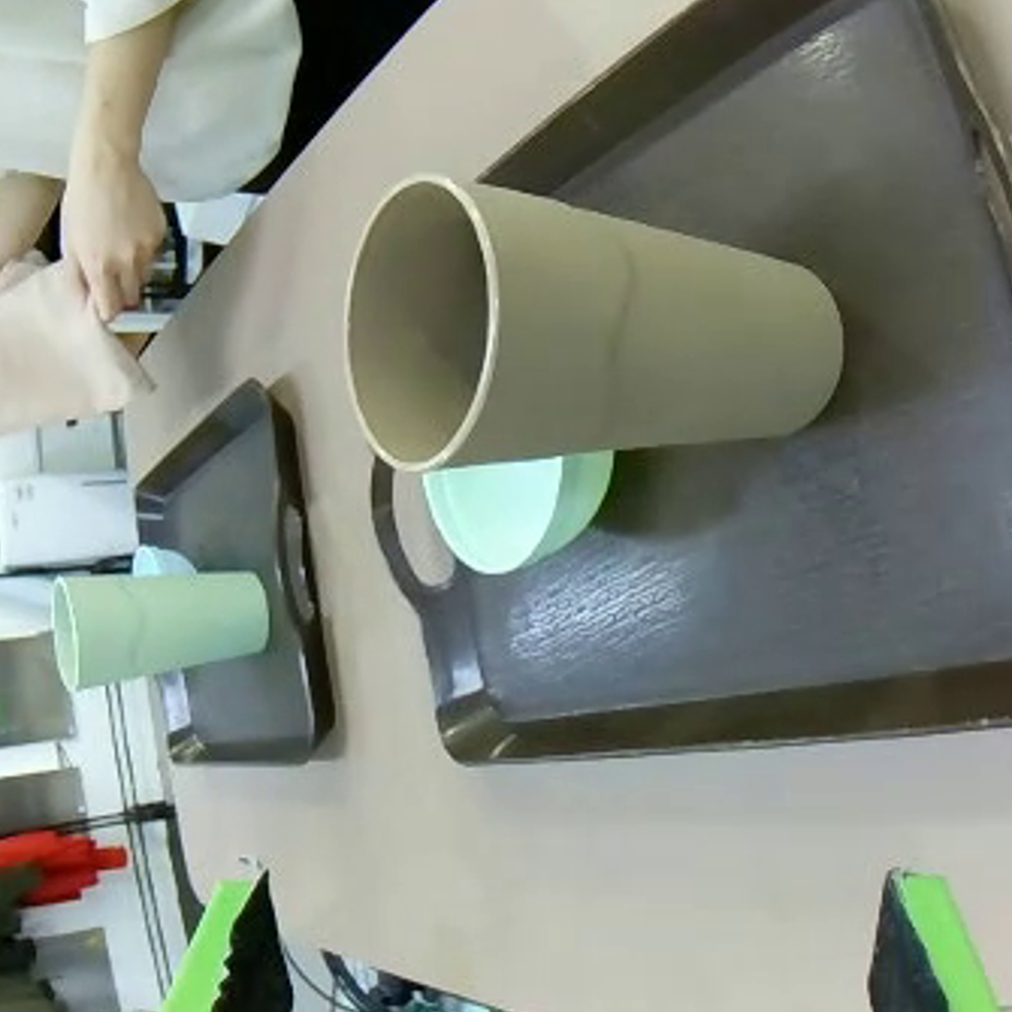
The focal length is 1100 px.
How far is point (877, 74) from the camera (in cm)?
35.2
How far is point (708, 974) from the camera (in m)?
0.475
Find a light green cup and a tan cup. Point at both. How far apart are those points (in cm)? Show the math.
Light green cup: at (122, 626), depth ≈ 74.1 cm
Tan cup: at (527, 324), depth ≈ 27.8 cm
Gap across the image ≈ 32.0 cm
Depth gap = 74.1 − 27.8 = 46.3 cm
Distance = √(gap across the image² + depth gap²) = √(32.0² + 46.3²) = 56.3 cm
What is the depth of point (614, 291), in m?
0.298
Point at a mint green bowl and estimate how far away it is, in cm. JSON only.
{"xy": [506, 518], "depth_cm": 47.1}
